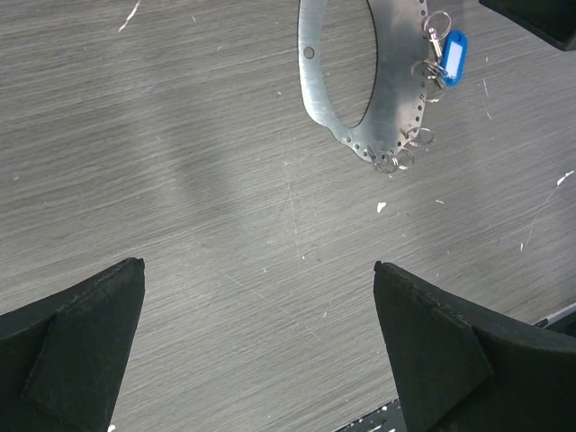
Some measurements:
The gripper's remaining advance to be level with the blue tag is 24.8 centimetres.
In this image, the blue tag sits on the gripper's right.
